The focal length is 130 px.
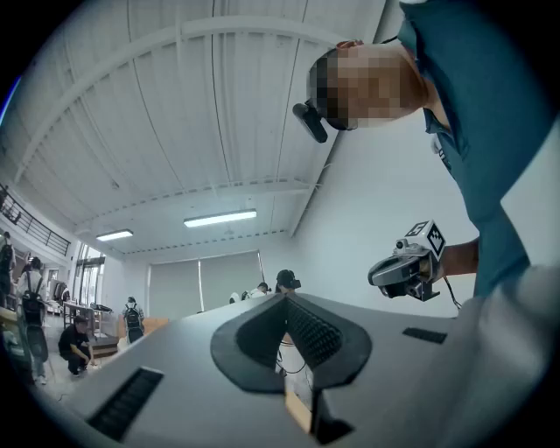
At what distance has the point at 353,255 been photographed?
1.631 meters

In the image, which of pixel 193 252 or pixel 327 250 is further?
pixel 193 252

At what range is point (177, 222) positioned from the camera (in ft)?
7.297

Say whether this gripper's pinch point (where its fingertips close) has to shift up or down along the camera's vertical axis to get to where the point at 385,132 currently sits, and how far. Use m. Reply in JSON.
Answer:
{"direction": "up", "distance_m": 0.908}

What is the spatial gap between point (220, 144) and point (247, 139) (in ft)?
1.041

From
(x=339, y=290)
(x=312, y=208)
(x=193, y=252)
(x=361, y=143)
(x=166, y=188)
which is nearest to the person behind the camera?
(x=361, y=143)

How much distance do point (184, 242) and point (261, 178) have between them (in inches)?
107.43

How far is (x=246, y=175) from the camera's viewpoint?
177.9cm

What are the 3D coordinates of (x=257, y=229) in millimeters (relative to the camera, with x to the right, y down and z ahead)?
(-591, 93, 3309)

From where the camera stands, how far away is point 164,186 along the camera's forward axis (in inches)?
58.59

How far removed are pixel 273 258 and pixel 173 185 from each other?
108.27 inches

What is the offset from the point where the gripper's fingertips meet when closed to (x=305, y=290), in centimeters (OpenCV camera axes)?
(64.1, 164.7, 309.9)

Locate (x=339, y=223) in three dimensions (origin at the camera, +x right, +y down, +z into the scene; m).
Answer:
(0.854, -0.036, 1.813)

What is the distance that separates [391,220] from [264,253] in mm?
2965

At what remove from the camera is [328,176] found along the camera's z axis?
6.028ft

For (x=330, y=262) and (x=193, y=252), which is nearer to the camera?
(x=330, y=262)

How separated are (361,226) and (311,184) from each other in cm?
97.8

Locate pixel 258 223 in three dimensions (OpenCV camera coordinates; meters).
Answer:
(-0.523, -0.058, 3.044)

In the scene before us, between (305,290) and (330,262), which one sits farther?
(305,290)

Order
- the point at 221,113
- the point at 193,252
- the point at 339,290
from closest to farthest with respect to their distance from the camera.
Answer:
1. the point at 221,113
2. the point at 339,290
3. the point at 193,252

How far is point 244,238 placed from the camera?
3545 mm

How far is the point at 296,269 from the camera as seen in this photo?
3419 millimetres

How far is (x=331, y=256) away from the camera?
2.130 m

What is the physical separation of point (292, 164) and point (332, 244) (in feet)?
4.559

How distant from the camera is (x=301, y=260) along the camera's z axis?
11.413ft

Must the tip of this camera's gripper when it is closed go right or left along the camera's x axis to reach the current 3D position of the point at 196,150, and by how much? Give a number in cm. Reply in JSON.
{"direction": "left", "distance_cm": 98.0}

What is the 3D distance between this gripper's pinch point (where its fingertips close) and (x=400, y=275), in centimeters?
22.0
